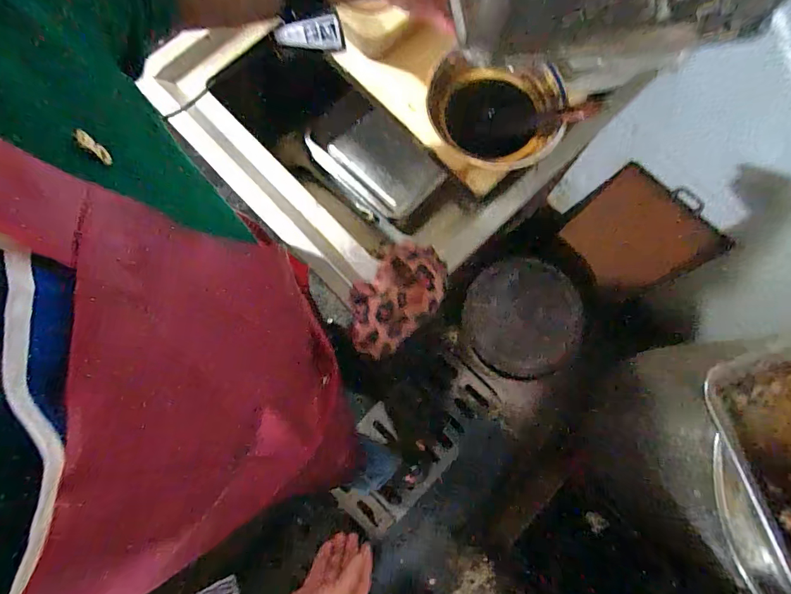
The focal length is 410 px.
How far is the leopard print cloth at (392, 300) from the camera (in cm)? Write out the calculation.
Endpoints: (432, 247), (355, 349)
Real size ~ 18.4 cm
Size in the image = sqrt((432 - 355)**2 + (349 - 247)**2) = 128 px
Distance = focal length * real size / size in the image = 410 * 18.4 / 128 = 58.9 cm
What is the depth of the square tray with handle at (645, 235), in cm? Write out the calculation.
Endpoints: (599, 286), (695, 209)
Real size ~ 34.0 cm
Size in the image = sqrt((695 - 599)**2 + (286 - 209)**2) = 123 px
Distance = focal length * real size / size in the image = 410 * 34.0 / 123 = 113.3 cm
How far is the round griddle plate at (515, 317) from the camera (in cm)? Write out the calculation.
Endpoints: (461, 317), (585, 317)
Real size ~ 36.7 cm
Size in the image = 585 - 461 = 124 px
Distance = focal length * real size / size in the image = 410 * 36.7 / 124 = 121.3 cm
